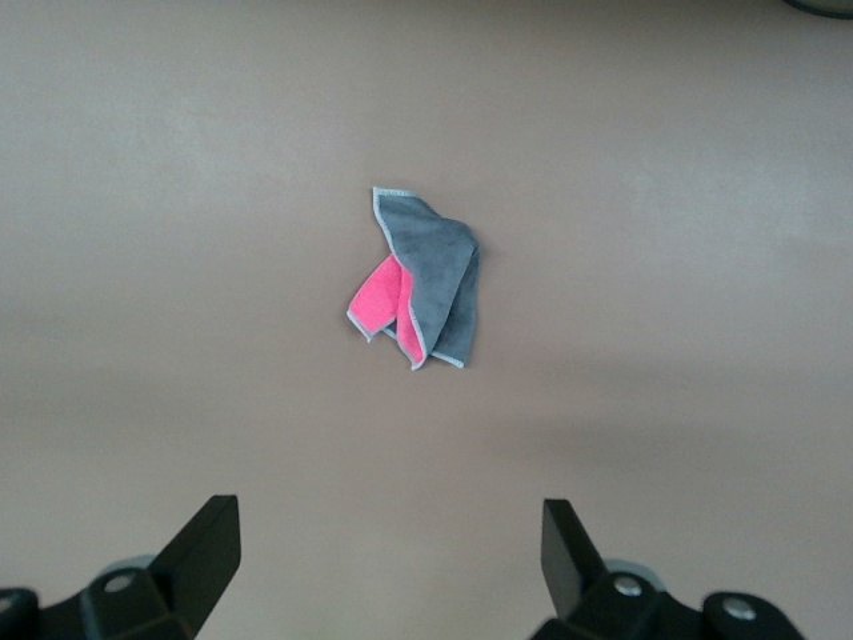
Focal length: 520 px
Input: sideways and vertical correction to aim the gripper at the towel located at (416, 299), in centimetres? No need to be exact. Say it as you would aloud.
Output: Right zero centimetres and up four centimetres.
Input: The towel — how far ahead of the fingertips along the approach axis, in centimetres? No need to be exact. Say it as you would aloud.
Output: Thirty-eight centimetres.
